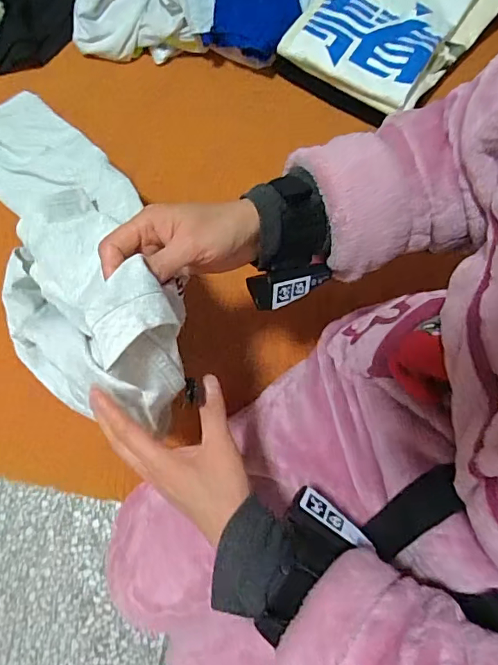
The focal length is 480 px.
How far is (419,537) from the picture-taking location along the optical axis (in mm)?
359

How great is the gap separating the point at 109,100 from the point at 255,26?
245 millimetres

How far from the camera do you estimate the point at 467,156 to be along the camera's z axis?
1.084ft

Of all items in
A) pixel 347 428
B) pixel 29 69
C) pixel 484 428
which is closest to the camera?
pixel 484 428

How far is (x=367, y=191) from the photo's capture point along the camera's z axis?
1.159ft

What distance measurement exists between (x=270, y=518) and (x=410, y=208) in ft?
0.815

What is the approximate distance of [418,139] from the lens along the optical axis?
1.188 ft

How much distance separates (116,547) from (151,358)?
29.3 centimetres

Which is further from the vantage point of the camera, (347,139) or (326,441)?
(326,441)

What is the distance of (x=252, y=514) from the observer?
35.3 centimetres

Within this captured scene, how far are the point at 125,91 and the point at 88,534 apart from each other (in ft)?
2.653

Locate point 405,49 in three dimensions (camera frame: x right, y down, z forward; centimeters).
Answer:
(21.2, -38.4, 63.2)

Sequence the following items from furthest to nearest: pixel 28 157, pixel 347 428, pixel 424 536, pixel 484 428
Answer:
pixel 28 157, pixel 347 428, pixel 424 536, pixel 484 428

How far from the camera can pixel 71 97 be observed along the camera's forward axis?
69.1cm

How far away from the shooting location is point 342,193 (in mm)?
350

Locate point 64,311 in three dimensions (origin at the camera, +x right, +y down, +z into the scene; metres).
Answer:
(-0.176, -0.021, 0.452)

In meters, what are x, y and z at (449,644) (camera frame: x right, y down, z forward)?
(0.109, 0.169, 0.291)

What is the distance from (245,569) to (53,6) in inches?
30.97

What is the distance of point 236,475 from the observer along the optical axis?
13.64 inches

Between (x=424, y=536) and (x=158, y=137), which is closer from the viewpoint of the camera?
(x=424, y=536)

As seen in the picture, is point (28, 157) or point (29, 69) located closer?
point (28, 157)

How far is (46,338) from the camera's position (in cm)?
47.2

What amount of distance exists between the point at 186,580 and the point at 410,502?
0.225 m
